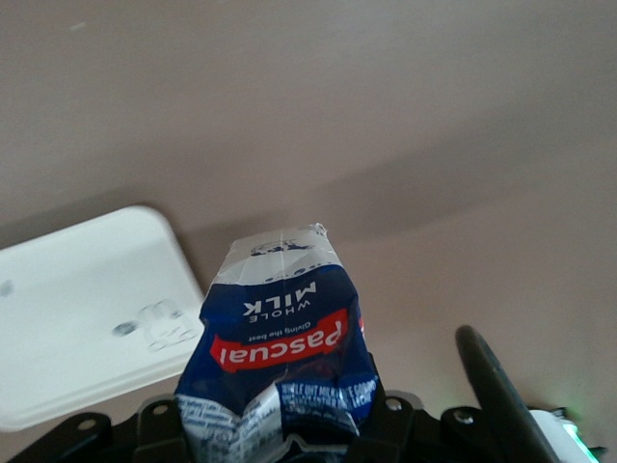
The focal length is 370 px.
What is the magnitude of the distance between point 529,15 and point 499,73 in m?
0.061

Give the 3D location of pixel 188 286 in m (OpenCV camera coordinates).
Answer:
(-0.144, 0.064, 0.439)

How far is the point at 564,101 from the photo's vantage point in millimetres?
427

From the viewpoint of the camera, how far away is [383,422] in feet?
0.341

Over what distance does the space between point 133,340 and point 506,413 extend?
0.458 m

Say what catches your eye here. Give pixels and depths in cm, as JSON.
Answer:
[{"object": "carton", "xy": [280, 339], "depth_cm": 11.7}]

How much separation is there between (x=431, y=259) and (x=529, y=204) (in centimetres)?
14.2

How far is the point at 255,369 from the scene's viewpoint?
10.7 centimetres

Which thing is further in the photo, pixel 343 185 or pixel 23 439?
pixel 23 439

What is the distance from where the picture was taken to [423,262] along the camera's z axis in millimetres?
479

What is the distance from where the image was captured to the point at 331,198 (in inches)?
16.96

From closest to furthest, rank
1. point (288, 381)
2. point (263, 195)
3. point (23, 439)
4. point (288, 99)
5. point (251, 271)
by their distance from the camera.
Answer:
point (288, 381) → point (251, 271) → point (288, 99) → point (263, 195) → point (23, 439)

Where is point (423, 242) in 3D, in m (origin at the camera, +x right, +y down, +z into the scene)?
(0.142, 0.012, 0.468)

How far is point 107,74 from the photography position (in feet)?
1.162

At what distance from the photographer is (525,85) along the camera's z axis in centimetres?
41.4

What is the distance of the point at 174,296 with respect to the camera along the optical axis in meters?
0.441

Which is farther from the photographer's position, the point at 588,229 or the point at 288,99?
the point at 588,229

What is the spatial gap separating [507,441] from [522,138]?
1.412ft
